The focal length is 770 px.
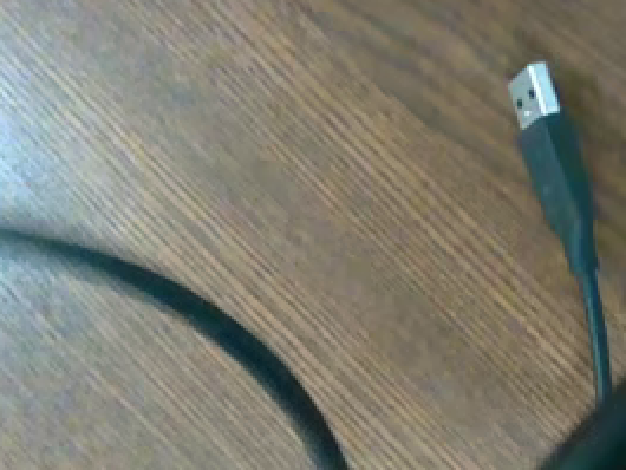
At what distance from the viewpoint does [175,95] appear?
0.685 feet

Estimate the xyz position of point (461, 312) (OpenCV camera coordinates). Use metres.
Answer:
(0.038, 0.020, 0.191)

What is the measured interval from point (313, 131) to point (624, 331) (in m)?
0.093

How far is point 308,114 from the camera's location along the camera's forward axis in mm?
201

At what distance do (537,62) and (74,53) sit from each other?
0.405ft

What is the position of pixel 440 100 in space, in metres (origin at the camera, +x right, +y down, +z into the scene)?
(0.033, -0.034, 0.193)

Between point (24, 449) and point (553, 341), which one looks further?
point (24, 449)

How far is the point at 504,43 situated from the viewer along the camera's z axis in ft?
0.621

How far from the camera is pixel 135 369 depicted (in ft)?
0.693

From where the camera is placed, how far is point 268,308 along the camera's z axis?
0.203m

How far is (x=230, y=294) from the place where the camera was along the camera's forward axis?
0.205 m

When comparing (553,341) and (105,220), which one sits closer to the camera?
(553,341)

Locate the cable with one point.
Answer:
(157,286)

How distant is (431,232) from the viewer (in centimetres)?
19.3

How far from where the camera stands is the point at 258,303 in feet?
0.667

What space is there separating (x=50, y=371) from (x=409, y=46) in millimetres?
132

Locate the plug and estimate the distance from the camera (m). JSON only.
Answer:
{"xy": [537, 98], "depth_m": 0.182}

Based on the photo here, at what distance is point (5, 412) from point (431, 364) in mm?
121
